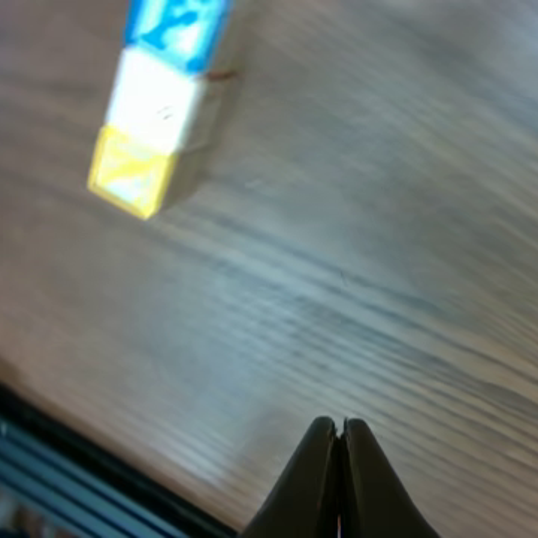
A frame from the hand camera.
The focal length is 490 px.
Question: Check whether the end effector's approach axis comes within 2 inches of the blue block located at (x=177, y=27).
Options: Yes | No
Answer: No

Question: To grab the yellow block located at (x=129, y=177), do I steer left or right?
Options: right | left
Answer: left

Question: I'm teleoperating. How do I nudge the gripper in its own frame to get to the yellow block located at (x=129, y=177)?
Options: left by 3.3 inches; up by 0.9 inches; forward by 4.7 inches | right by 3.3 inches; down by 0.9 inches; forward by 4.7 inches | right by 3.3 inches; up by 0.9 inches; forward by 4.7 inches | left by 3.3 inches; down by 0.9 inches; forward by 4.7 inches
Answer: left by 3.3 inches; up by 0.9 inches; forward by 4.7 inches

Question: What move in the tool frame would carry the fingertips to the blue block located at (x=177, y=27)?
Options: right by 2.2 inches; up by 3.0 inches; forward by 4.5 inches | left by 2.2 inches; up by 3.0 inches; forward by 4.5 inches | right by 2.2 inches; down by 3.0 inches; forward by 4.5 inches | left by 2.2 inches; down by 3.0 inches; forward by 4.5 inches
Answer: left by 2.2 inches; up by 3.0 inches; forward by 4.5 inches

